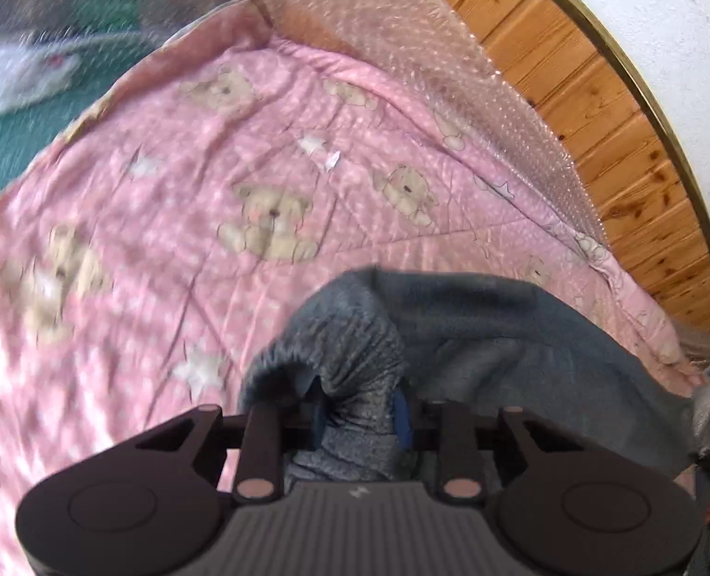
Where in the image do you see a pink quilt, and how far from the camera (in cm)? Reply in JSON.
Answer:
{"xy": [180, 250], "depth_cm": 17.2}

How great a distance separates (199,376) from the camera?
5.96 inches

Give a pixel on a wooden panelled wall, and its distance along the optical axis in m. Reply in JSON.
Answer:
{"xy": [606, 142], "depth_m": 0.305}

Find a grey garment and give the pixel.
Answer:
(498, 334)

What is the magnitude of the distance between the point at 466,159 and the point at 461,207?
0.166 feet

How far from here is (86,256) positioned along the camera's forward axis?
139 mm

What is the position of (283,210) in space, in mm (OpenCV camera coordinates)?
(-47, -51, 221)

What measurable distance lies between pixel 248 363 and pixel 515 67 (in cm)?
35.3

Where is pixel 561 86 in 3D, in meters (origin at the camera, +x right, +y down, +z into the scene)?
(0.214, -0.215, 0.271)

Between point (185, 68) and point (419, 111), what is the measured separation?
21.7 cm

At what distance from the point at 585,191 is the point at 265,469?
0.473 m

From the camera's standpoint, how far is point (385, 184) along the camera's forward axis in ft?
0.947

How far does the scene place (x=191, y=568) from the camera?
0.035 metres

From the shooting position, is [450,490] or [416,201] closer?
[450,490]

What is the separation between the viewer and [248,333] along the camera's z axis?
0.175m

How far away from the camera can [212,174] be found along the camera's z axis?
0.202 m

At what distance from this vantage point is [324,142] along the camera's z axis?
272 mm

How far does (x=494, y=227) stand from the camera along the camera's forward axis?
35.7cm

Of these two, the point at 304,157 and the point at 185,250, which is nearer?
the point at 185,250

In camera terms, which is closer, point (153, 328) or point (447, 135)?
point (153, 328)
